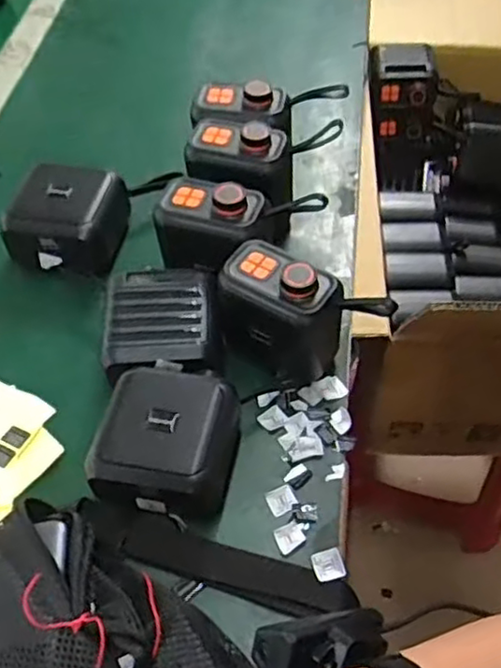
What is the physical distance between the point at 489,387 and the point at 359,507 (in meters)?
0.571

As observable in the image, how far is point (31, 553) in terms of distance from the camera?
0.398 metres

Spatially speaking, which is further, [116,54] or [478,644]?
[116,54]

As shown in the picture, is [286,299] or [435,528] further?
[435,528]

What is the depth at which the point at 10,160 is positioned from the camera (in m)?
0.715

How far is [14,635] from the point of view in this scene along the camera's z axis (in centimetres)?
37.1

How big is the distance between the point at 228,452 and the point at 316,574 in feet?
0.345

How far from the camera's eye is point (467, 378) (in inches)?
26.96

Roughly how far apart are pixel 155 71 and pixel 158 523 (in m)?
0.588

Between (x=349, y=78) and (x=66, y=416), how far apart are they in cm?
48.3

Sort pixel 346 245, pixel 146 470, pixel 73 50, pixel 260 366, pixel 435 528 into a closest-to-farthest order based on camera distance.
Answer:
1. pixel 146 470
2. pixel 260 366
3. pixel 346 245
4. pixel 73 50
5. pixel 435 528

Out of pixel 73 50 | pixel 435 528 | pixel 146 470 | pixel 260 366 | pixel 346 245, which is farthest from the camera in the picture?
pixel 435 528

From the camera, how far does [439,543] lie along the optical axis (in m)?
1.173

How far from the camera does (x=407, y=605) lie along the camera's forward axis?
119.9cm

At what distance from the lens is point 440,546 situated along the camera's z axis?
3.849 feet

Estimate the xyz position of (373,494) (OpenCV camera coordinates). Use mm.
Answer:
(225, 295, 1171)

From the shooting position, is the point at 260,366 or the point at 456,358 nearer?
the point at 260,366

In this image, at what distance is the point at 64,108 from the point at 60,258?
269mm

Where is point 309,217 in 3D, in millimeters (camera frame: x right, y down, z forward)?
(59, -112, 642)

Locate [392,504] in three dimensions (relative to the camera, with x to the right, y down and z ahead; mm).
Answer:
(260, 314, 1166)

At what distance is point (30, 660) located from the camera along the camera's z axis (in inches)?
14.27

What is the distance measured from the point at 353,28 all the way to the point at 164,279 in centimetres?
50.8

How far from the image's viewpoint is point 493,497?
1084mm
